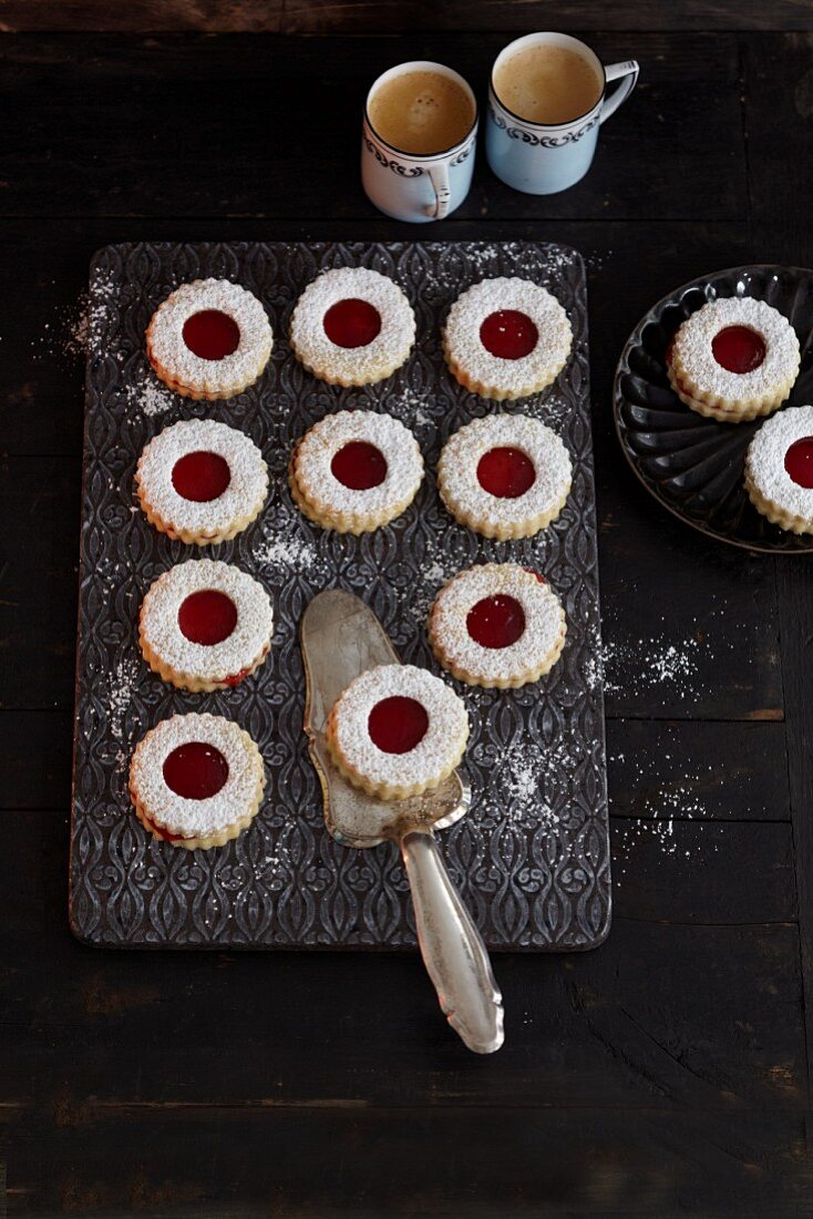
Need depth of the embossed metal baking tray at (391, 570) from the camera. 0.970 metres
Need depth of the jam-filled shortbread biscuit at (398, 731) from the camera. 0.931 metres
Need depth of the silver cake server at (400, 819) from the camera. 0.926 metres
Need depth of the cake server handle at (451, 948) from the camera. 0.866 metres
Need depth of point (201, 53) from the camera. 1.068 metres
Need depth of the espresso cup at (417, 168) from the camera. 0.991 metres
